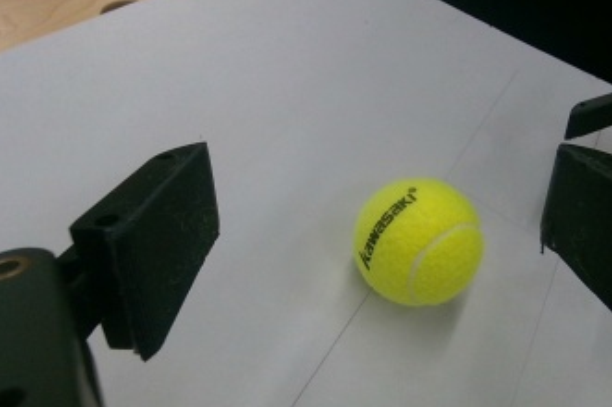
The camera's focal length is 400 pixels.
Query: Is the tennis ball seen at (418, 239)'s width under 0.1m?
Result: yes
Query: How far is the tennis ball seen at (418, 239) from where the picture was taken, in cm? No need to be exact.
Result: 18cm
